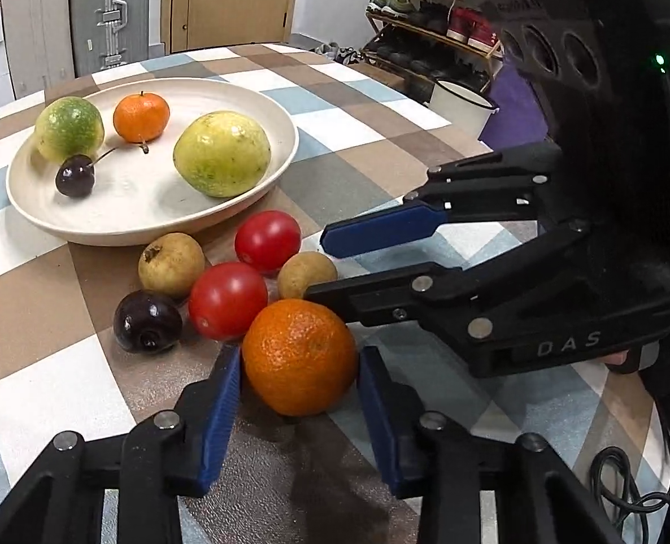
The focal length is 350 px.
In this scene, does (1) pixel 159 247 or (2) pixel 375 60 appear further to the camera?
(2) pixel 375 60

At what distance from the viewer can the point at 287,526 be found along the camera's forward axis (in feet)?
0.316

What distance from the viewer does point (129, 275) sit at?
0.482 ft

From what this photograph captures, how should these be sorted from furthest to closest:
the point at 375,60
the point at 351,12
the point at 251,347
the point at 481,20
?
1. the point at 351,12
2. the point at 375,60
3. the point at 481,20
4. the point at 251,347

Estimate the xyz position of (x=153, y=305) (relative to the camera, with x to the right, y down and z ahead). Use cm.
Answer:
(-6.8, 1.3, 11.9)

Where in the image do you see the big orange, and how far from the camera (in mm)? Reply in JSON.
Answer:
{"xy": [300, 356], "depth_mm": 98}

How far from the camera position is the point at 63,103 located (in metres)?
0.152

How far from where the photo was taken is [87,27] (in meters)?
0.894

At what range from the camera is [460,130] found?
371mm

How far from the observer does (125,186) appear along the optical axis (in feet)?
0.598

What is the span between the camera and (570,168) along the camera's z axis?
121 mm

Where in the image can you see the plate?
[94,226]

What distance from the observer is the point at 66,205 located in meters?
0.159

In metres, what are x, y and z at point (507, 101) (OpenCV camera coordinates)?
(0.711, -0.673, 1.157)

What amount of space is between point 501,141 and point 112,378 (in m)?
1.481

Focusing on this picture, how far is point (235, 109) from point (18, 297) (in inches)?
8.42

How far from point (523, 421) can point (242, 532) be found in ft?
0.451

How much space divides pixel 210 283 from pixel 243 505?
0.273 ft

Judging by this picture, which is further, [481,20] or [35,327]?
[481,20]
